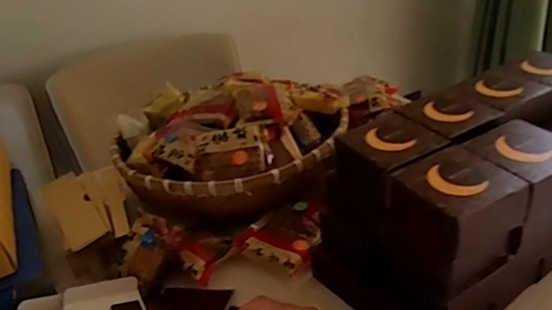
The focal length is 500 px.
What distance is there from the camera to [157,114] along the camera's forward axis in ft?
2.65

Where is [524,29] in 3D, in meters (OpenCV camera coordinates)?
(0.688, -0.349, 1.378)

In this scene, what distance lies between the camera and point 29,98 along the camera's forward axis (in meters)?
1.05

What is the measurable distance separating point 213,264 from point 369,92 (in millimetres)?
418

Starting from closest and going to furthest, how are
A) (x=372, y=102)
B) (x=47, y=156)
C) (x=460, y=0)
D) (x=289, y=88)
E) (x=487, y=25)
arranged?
(x=289, y=88), (x=372, y=102), (x=47, y=156), (x=487, y=25), (x=460, y=0)

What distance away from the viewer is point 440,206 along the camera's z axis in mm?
420

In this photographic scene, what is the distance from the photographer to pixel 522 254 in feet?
1.72

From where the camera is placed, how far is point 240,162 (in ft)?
2.10

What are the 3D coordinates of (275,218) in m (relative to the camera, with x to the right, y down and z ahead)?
(0.000, 0.085, 0.667)

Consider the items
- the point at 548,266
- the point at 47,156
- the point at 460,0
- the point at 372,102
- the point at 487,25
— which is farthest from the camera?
the point at 460,0

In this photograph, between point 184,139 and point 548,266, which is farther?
point 184,139

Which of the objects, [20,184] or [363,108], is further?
[363,108]

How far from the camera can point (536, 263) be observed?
1.758 feet

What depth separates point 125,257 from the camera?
0.62m

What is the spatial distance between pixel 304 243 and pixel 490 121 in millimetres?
256

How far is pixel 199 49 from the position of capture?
3.864 feet

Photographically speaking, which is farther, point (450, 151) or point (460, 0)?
point (460, 0)

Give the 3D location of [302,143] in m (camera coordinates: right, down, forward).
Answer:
(0.038, -0.016, 0.708)

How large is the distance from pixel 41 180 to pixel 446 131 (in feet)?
2.93

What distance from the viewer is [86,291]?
22.28 inches

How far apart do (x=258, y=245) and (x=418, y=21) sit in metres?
1.62

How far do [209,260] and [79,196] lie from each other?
0.714 feet

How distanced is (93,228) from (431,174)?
41.9 cm
